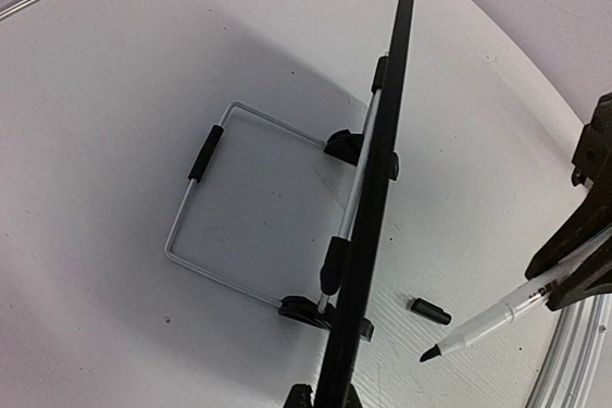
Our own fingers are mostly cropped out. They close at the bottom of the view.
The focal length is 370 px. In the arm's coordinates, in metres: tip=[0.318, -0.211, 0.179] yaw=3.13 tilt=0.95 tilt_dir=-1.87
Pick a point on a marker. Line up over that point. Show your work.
Marker: at (532, 295)
Going straight down, the gripper lands at: (235, 380)
Gap right in the picture ≈ 0.077 m
Gap up in the picture ≈ 0.030 m
Picture right, in the arm's axes = (cos(yaw), sin(yaw)) = (cos(3.13), sin(3.13)) = (-1.000, 0.012)
Picture up, in the arm's axes = (-sin(yaw), cos(yaw)) = (-0.012, -1.000)
Move = gap right × picture right + gap up × picture up = 0.077 × (-1.000, 0.012) + 0.030 × (-0.012, -1.000) = (-0.077, -0.029) m
Goal = tip + move = (0.318, -0.211) + (-0.077, -0.029) = (0.241, -0.240) m
Distance to move = √((-0.077)² + (-0.029)²) = 0.082 m
Lined up before moving (within 0.02 m)? 0.082 ≥ 0.02, so no
